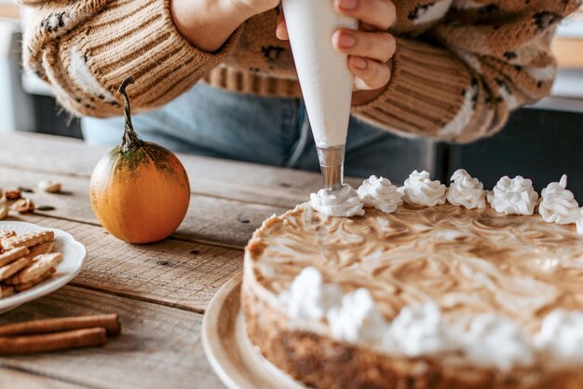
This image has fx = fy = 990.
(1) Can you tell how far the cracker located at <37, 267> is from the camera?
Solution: Around 69.9 cm.
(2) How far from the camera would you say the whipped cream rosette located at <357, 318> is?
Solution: It's 59.4 cm away.
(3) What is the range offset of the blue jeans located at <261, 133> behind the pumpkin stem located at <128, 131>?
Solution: About 40.3 cm.
